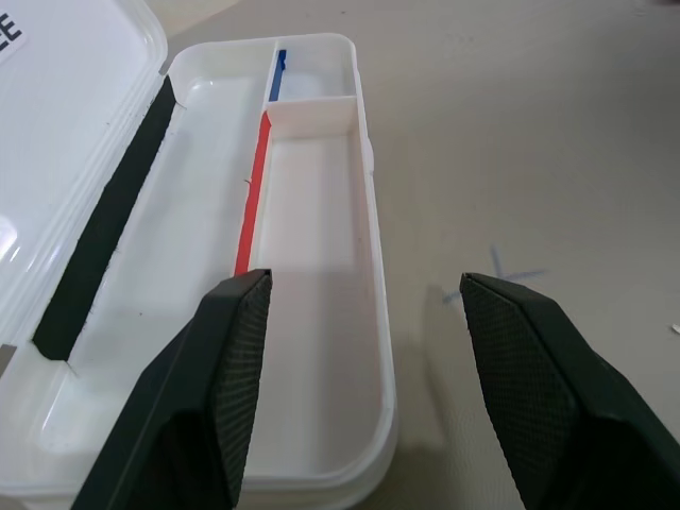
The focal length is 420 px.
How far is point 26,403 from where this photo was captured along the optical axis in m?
0.104

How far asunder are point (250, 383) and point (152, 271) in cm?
7.6

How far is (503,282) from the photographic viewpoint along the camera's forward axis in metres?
0.090

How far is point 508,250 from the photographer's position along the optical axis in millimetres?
127

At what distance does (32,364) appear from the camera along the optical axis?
0.107m

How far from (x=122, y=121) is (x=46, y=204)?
53 millimetres

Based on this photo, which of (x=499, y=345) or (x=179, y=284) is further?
(x=179, y=284)

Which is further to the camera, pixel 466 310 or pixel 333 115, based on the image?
pixel 333 115

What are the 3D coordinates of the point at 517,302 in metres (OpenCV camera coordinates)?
(0.033, 0.008, 0.076)

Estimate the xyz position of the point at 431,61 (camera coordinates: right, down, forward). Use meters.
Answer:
(0.046, -0.097, 0.206)

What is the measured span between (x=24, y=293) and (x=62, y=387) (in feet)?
0.090

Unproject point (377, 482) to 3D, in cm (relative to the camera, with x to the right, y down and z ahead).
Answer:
(0.8, 4.6, 8.4)

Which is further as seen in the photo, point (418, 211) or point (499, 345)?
point (418, 211)

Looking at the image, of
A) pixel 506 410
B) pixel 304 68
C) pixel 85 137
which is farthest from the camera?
pixel 304 68

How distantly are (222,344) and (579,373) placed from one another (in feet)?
0.177

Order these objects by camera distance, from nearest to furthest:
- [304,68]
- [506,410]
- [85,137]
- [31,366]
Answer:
1. [506,410]
2. [31,366]
3. [85,137]
4. [304,68]

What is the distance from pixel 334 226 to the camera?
5.69 inches

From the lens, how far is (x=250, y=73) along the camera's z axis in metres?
0.208

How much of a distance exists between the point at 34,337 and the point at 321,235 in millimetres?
87

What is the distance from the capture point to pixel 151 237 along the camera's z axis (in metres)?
0.145

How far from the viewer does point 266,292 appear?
94mm

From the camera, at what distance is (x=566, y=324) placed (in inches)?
2.72
